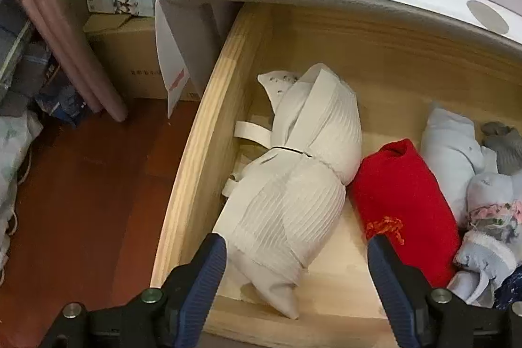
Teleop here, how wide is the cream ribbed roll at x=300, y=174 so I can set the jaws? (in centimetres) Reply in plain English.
Something like 6.8 centimeters.
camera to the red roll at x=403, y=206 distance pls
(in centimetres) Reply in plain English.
Approximately 18.2 centimeters.
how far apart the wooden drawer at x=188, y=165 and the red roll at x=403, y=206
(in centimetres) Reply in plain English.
Close to 14.1 centimeters.
